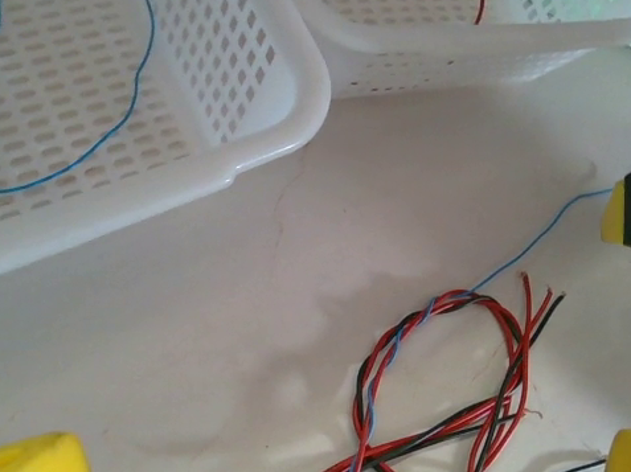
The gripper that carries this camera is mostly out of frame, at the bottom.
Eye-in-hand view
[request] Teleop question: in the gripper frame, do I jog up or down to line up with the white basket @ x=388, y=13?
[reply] Up.
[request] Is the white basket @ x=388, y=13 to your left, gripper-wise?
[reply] no
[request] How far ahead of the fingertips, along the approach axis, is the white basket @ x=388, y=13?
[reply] Approximately 355 millimetres.
